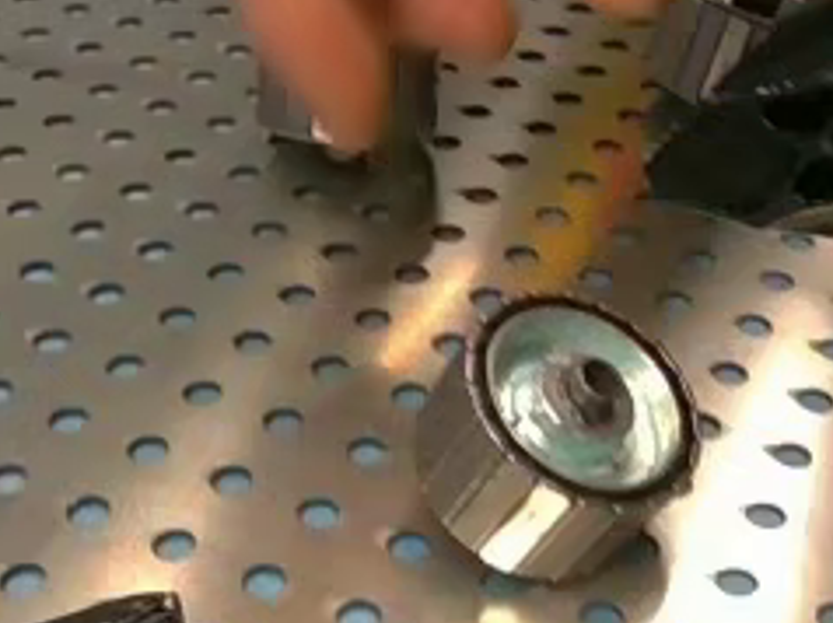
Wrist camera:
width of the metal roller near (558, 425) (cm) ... 3.8
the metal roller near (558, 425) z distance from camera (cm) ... 18.2
